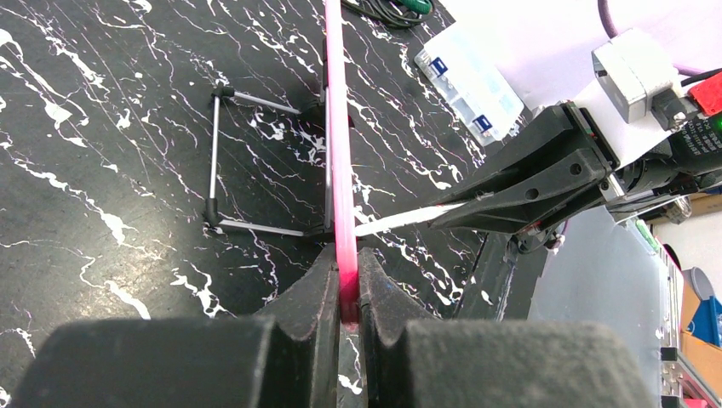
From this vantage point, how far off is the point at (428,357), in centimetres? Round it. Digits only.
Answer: 3
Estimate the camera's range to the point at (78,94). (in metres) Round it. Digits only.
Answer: 0.32
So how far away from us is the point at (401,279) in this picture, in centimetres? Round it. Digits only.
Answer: 45
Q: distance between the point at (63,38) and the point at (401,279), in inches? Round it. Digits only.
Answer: 17
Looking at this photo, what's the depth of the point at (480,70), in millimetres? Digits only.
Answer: 646
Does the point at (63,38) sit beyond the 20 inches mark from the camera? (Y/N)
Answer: N
